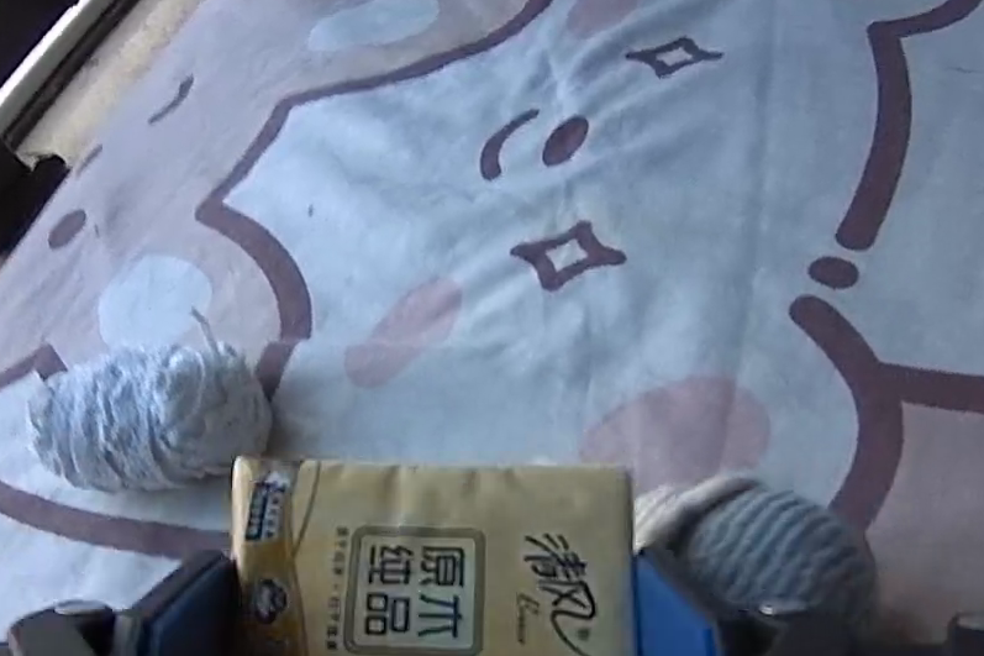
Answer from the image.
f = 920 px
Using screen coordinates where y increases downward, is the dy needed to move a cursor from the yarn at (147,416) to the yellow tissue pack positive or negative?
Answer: Positive.
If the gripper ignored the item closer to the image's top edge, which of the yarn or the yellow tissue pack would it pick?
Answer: The yellow tissue pack.
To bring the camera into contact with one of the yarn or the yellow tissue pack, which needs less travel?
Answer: The yellow tissue pack.
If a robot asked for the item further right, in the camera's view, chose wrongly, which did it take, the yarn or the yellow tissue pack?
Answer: The yarn.
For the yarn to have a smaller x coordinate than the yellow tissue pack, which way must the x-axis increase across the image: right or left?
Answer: Right.
